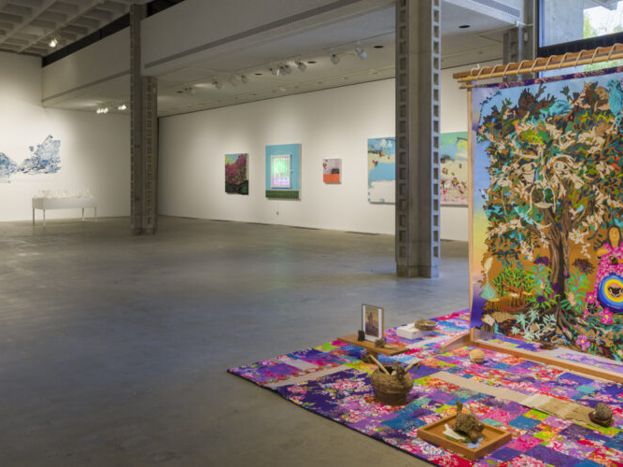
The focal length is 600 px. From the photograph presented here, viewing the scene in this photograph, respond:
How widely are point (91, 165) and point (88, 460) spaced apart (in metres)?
21.2

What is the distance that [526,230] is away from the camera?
416cm

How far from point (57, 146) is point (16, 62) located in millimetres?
2998

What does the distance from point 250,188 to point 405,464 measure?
57.8 feet

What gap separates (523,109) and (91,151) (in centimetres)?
2091

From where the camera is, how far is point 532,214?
4106mm

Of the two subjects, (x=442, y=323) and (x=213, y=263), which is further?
(x=213, y=263)

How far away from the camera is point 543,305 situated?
4087 millimetres

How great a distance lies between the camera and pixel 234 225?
1879 cm

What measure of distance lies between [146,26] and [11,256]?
23.0ft

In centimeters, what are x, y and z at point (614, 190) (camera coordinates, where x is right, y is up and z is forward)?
(189, 27, 365)

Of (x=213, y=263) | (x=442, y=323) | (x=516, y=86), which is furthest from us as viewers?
(x=213, y=263)

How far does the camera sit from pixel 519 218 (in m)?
4.19

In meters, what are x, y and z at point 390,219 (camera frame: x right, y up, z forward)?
(2.02, 0.37, 15.14)

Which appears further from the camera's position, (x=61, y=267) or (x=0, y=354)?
(x=61, y=267)

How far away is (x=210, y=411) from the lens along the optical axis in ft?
11.4

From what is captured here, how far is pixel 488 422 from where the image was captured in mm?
3243

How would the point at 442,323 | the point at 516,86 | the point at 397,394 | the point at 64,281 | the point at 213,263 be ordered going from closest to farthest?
1. the point at 397,394
2. the point at 516,86
3. the point at 442,323
4. the point at 64,281
5. the point at 213,263

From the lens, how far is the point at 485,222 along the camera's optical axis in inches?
173

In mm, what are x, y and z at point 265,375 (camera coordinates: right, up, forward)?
(-306, -962, 4068)

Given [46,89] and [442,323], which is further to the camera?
[46,89]

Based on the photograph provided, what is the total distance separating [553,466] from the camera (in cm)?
272

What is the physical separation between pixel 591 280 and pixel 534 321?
519mm
